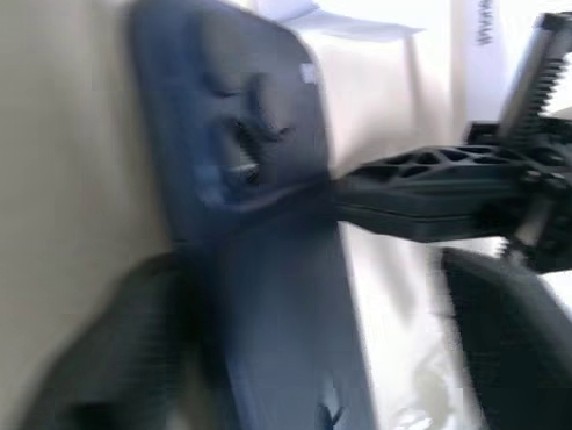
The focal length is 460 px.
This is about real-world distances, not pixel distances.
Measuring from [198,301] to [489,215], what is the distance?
0.114 metres

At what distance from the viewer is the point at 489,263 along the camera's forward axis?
0.280ft

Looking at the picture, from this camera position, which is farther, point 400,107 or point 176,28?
point 400,107

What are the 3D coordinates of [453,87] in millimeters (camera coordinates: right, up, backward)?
(92, 70, -253)

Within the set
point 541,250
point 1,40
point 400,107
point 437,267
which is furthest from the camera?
point 400,107

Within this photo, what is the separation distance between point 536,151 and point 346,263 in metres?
0.085

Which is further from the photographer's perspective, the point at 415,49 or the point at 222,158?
the point at 415,49

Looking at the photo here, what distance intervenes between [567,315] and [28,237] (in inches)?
3.49

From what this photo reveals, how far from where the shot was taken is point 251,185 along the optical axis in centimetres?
9.8

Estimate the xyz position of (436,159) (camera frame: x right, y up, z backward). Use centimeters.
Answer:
(5.1, 1.8, -15.4)

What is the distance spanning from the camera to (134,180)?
91mm

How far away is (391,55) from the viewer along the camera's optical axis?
0.642 feet

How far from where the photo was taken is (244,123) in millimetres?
97

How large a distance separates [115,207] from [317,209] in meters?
0.056

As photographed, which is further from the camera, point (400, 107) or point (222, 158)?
point (400, 107)

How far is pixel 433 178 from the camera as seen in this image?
145mm

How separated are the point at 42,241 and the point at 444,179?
0.116 metres

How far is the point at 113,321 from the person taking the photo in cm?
7.3

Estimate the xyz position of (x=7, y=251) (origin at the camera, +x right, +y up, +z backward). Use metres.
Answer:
(-0.047, -0.006, -0.075)

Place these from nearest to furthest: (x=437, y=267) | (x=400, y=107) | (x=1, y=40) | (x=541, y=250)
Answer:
(x=1, y=40)
(x=437, y=267)
(x=541, y=250)
(x=400, y=107)

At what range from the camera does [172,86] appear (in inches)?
3.27

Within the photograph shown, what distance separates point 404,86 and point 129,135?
5.81 inches

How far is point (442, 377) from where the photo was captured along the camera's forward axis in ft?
0.757
